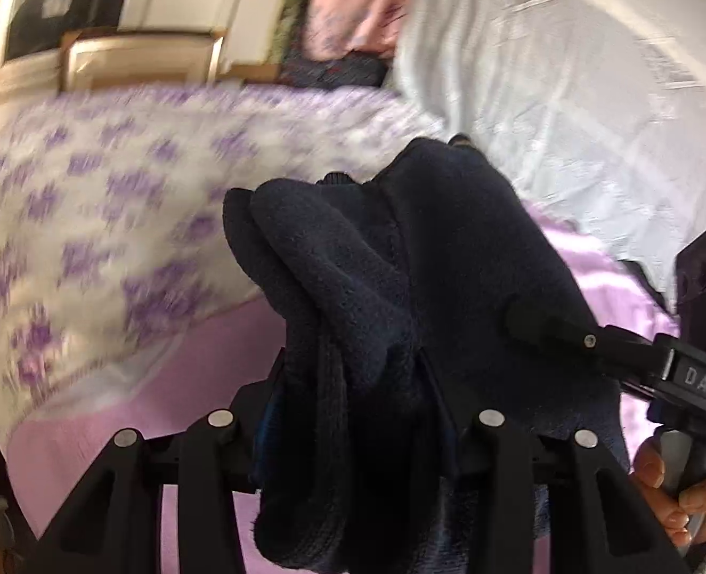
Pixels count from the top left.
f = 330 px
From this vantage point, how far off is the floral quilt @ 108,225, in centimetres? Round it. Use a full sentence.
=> From where the picture was taken, the floral quilt @ 108,225 is about 19 centimetres away.
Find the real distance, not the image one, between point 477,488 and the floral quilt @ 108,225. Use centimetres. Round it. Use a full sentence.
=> The Euclidean distance from point 477,488 to the floral quilt @ 108,225 measures 26 centimetres.
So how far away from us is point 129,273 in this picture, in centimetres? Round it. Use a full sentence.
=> The estimated depth of point 129,273 from the camera is 17 centimetres.
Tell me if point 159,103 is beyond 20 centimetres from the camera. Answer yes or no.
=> Yes
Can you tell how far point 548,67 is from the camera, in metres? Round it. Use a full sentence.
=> Relative to the camera, point 548,67 sits at a depth of 0.55 metres.
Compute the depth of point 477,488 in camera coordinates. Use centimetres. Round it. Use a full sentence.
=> The distance between the lens and point 477,488 is 6 centimetres.
